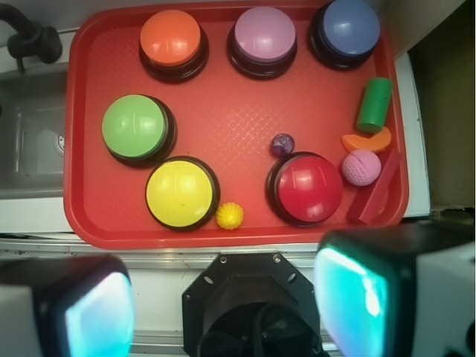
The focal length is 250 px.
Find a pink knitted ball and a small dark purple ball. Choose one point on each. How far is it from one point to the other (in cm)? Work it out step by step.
Pink knitted ball: pixel (360, 167), depth ≈ 27.1 cm
Small dark purple ball: pixel (282, 143), depth ≈ 27.8 cm
Offset in the image plane ≈ 9.1 cm
Depth offset = 27.8 − 27.1 = 0.7 cm
Distance = √(offset in the image plane² + depth offset²) = √(9.1² + 0.7²) = 9.1 cm
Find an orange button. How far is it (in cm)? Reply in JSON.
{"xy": [172, 38], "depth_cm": 27.9}
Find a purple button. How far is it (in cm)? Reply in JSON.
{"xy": [264, 35], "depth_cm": 27.9}
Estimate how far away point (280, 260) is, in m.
0.27
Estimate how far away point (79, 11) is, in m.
0.30
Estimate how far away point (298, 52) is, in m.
0.31
